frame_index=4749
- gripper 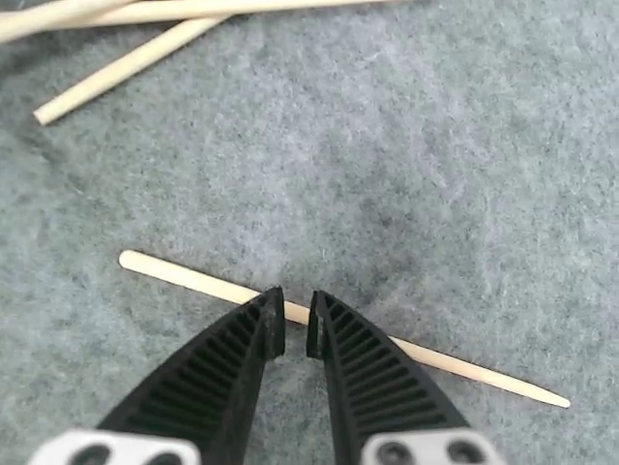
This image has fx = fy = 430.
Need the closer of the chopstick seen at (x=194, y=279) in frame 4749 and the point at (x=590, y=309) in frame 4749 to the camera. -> chopstick seen at (x=194, y=279) in frame 4749
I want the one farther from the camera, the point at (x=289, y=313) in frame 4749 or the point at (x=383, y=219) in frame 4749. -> point at (x=383, y=219) in frame 4749
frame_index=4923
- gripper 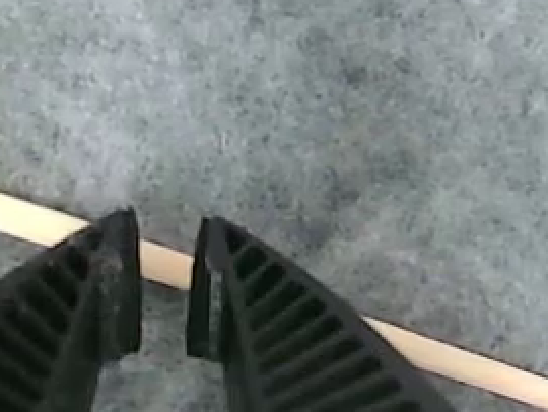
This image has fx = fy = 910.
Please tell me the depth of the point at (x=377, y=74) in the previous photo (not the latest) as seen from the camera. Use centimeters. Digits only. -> 17.8
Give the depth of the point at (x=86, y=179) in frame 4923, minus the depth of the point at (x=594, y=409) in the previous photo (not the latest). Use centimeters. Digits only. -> -4.9
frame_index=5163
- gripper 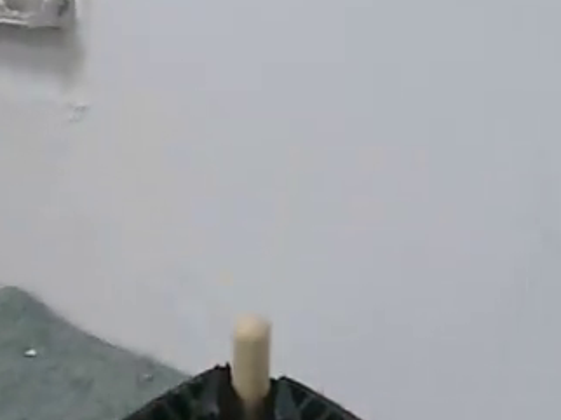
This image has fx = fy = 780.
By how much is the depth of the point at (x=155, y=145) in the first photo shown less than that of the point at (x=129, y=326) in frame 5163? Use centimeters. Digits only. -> 50.6
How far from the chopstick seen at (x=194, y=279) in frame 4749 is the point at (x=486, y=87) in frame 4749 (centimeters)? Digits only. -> 15.3
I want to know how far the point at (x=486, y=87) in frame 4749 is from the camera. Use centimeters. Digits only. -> 19.9
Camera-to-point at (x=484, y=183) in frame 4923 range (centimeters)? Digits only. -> 18.1
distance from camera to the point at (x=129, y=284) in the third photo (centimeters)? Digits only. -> 63.4
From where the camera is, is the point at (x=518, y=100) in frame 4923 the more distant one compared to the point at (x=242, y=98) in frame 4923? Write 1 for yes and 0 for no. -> 1
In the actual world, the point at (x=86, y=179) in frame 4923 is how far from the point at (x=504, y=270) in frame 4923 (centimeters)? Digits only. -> 8.4
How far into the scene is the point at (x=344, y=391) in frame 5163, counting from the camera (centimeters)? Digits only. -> 53.7
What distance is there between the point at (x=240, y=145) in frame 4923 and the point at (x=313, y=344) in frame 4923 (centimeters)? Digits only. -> 5.6
